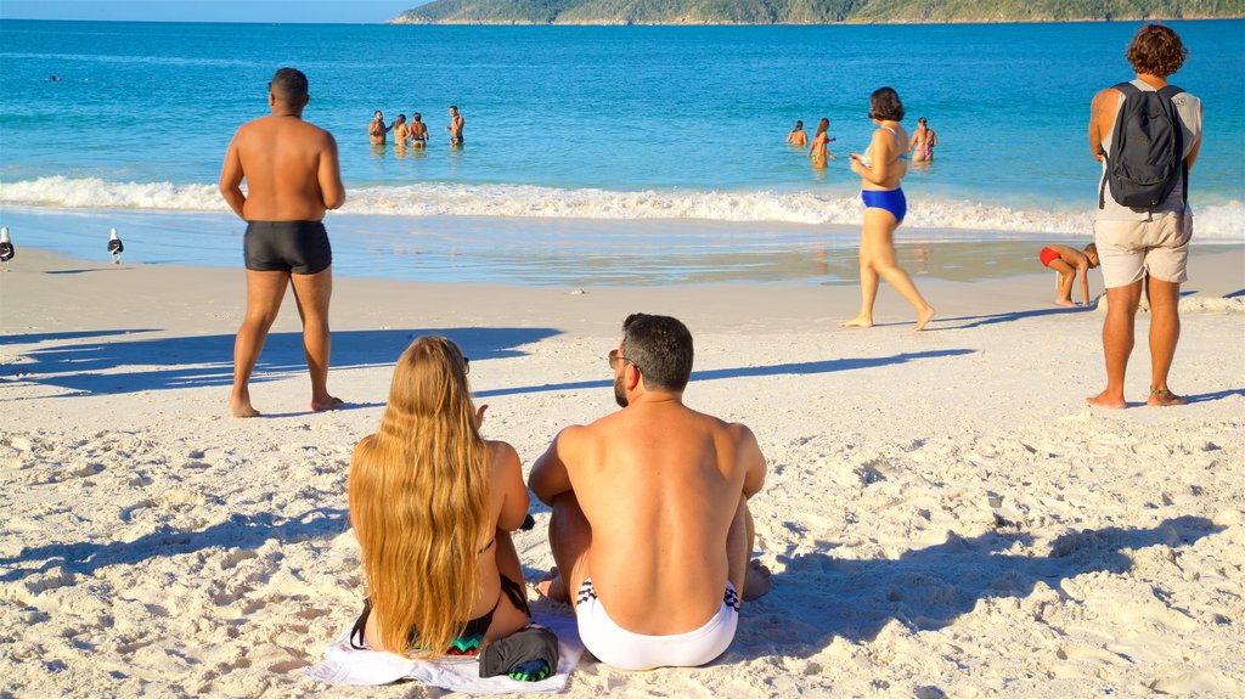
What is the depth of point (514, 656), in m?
3.23
